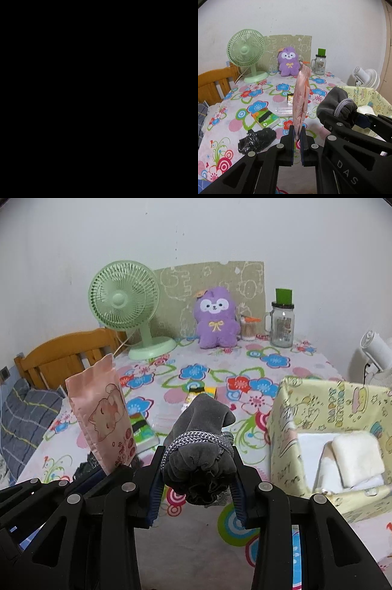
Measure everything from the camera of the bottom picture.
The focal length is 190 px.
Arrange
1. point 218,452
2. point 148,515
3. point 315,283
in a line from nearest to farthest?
1. point 148,515
2. point 218,452
3. point 315,283

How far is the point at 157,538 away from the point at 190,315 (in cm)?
67.2

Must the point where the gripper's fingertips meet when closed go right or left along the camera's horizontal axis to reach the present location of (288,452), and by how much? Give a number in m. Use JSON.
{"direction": "right", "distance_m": 0.074}

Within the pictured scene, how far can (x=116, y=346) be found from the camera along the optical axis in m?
0.708

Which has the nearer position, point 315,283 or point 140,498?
point 140,498

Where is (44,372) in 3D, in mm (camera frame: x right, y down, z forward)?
(-930, -147, 854)

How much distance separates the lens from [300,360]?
0.447 m

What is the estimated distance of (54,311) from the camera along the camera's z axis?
25.89 inches

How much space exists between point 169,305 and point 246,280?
0.965 ft

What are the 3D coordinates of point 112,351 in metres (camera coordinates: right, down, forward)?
(-0.354, -0.185, 0.722)

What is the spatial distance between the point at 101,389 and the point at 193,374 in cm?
34.9

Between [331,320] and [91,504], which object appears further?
[331,320]

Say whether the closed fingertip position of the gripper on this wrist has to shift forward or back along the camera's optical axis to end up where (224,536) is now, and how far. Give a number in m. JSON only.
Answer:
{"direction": "forward", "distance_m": 0.027}

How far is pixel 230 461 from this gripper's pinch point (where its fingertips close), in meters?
0.044

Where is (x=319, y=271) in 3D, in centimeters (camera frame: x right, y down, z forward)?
(44.9, -45.9, 45.8)

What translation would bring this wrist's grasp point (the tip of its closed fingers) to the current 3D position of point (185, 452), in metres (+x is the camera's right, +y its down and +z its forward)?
(-0.006, -0.016, -0.042)

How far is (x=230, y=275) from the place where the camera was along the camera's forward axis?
54.5 centimetres

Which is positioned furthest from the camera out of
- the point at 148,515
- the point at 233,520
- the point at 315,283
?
the point at 315,283

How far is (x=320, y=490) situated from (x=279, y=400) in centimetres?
11.4

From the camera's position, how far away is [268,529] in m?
0.048

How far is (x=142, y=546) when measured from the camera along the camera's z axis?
15.0 centimetres

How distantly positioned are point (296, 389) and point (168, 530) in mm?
223

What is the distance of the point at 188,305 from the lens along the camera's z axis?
629 millimetres

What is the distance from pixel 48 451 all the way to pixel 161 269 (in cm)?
65.5

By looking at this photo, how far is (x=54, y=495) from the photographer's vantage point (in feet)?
0.266

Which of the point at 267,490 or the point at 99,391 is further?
the point at 99,391

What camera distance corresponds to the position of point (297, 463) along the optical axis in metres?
0.116
